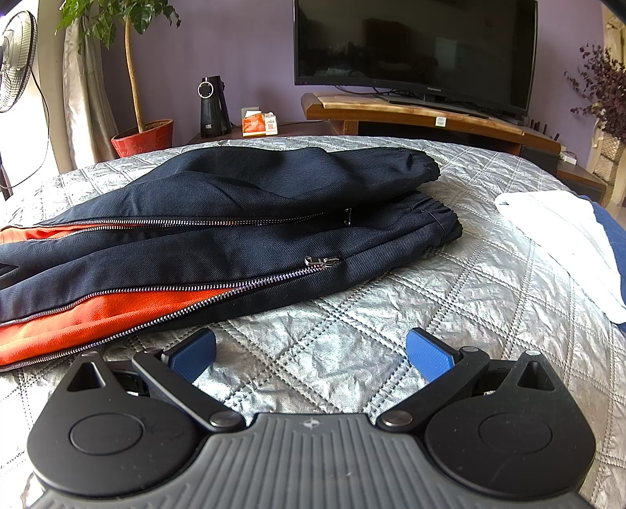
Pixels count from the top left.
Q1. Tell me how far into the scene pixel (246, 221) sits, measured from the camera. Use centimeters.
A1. 19.3

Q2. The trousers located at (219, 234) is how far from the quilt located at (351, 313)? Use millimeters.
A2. 99

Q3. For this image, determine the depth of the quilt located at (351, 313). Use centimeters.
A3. 16.3

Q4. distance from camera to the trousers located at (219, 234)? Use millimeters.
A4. 186

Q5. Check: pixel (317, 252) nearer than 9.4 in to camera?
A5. Yes

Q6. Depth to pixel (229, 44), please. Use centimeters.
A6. 96.5

